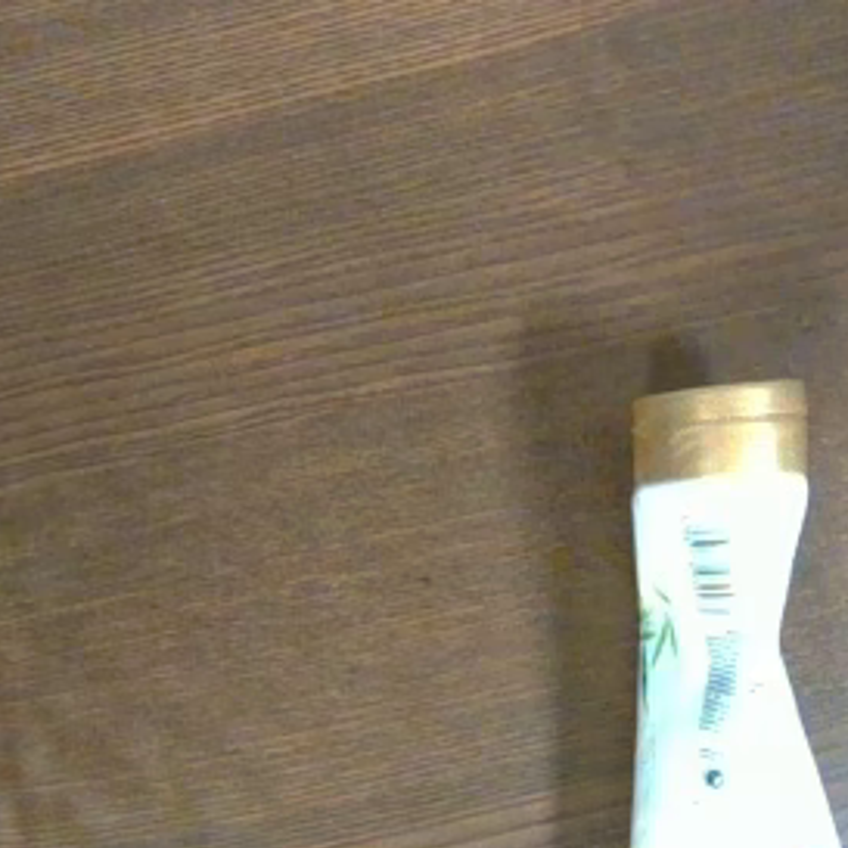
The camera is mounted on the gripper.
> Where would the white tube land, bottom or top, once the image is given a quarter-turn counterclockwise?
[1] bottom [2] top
[2]
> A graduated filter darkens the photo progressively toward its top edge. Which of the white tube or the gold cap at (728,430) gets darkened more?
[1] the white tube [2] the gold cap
[2]
